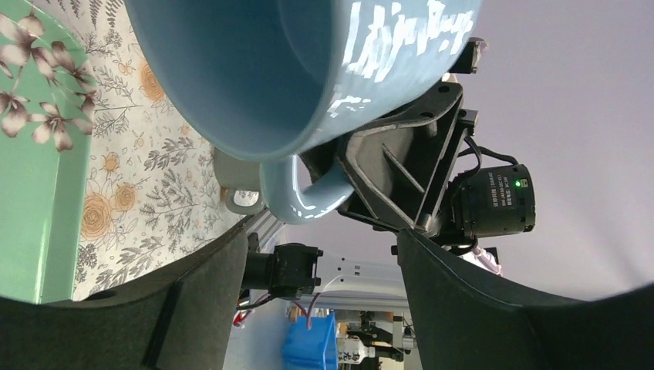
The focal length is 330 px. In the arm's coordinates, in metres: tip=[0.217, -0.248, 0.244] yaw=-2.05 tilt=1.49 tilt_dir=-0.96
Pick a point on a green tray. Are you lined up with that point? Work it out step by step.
Green tray: pixel (46, 73)
Going straight down, the gripper lands: left of the picture
Offset right in the picture ≈ 0.046 m
Offset up in the picture ≈ 0.129 m
Picture right, in the arm's axes = (cos(yaw), sin(yaw)) = (cos(-2.05), sin(-2.05)) = (-0.461, -0.887)
Picture up, in the arm's axes = (-sin(yaw), cos(yaw)) = (0.887, -0.461)
Move = offset right * picture right + offset up * picture up = 0.046 * (-0.461, -0.887) + 0.129 * (0.887, -0.461) = (0.093, -0.100) m
Goal = tip + move = (0.217, -0.248) + (0.093, -0.100) = (0.310, -0.348) m
Length of the move = sqrt(0.093^2 + (-0.100)^2) = 0.137 m
Lined up (within 0.02 m)? 0.137 >= 0.02, so no
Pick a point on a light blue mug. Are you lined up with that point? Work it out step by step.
Light blue mug: pixel (282, 71)
Going straight down, the gripper lands: left of the picture
Offset right in the picture ≈ -0.013 m, ignoring height (the point only appears right of the landing spot because of the viewpoint)
Offset up in the picture ≈ 0.073 m
Picture right, in the arm's axes = (cos(yaw), sin(yaw)) = (cos(-2.05), sin(-2.05)) = (-0.461, -0.887)
Picture up, in the arm's axes = (-sin(yaw), cos(yaw)) = (0.887, -0.461)
Move = offset right * picture right + offset up * picture up = -0.013 * (-0.461, -0.887) + 0.073 * (0.887, -0.461) = (0.071, -0.022) m
Goal = tip + move = (0.217, -0.248) + (0.071, -0.022) = (0.288, -0.270) m
Length of the move = sqrt(0.071^2 + (-0.022)^2) = 0.074 m
Lined up (within 0.02 m)? 0.074 >= 0.02, so no
